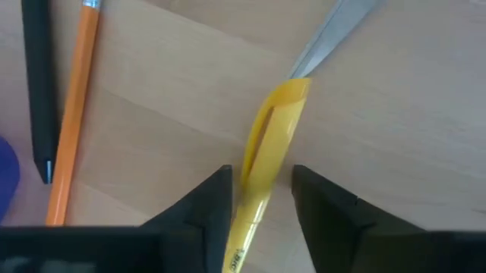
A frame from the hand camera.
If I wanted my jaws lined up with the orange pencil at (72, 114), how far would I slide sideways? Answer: The off-center distance of the orange pencil at (72, 114) from the gripper centerline is 90 mm left.
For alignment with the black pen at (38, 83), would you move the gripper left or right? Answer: In this image, the black pen at (38, 83) sits on the gripper's left.
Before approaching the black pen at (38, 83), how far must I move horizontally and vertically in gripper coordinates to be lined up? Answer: The alignment correction needed for the black pen at (38, 83) in the end effector's frame is 107 mm left and 38 mm up.
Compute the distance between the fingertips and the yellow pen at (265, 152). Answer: The separation between the fingertips and the yellow pen at (265, 152) measures 14 mm.
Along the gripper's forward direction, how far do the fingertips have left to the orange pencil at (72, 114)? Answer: In the pointing direction, the distance still to close between the jaws and the orange pencil at (72, 114) is 14 mm.
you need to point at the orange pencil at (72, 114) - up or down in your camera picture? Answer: To point straight at the orange pencil at (72, 114), the robot's hand shifts in its camera picture up.
